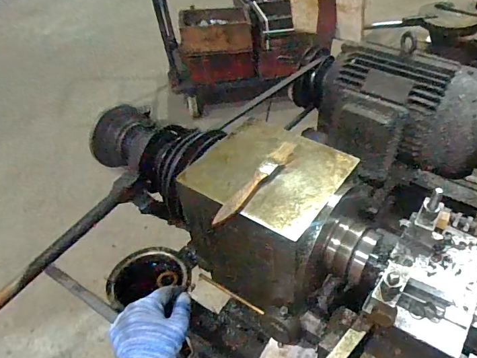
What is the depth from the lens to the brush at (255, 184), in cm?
44.9
